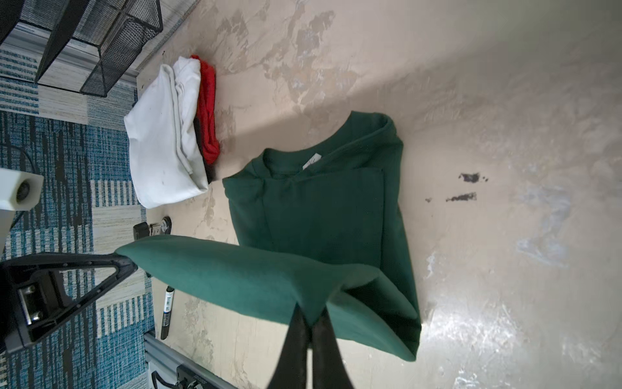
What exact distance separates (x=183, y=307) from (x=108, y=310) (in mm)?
273

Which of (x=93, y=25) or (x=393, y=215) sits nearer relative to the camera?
(x=393, y=215)

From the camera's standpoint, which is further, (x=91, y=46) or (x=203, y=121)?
(x=91, y=46)

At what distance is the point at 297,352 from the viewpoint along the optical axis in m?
0.07

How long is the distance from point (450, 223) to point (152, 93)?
1.696 ft

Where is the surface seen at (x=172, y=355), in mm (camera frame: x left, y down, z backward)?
(338, 383, -545)

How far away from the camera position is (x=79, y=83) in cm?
58.8

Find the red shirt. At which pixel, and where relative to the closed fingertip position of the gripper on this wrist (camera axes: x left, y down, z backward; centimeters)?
(206, 111), offset (18.7, -19.1, -31.3)

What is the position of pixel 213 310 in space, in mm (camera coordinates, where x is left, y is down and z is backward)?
(190, 223, -440)

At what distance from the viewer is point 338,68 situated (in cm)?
27.1

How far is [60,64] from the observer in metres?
0.56

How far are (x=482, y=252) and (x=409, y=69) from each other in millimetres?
179

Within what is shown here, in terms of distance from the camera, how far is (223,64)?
40.1cm

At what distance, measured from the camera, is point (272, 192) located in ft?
1.07

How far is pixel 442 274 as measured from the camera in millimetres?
214

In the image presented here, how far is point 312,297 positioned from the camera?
0.09m

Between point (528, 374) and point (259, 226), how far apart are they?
316 millimetres

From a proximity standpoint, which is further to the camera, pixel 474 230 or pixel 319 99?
pixel 319 99

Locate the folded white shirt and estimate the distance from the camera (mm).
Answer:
(161, 151), 387 mm
